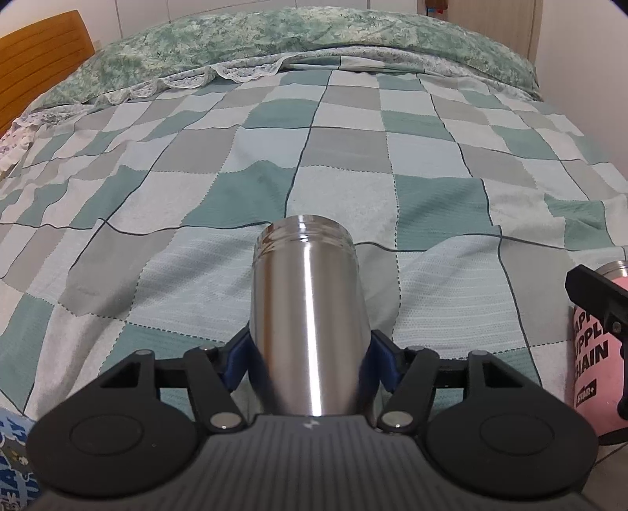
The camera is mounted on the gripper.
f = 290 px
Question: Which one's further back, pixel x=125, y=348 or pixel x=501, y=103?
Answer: It's pixel x=501, y=103.

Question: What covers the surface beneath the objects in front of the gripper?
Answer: A checked bedspread

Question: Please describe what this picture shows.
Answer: The picture shows a black gripper at a shiny metal cylinder on a checked bedspread, with a pink container partly visible at the right edge.

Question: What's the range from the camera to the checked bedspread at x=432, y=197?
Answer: Close to 0.256 m.

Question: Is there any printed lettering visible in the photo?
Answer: Yes, there is.

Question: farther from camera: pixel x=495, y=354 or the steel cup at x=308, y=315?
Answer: Farther: pixel x=495, y=354

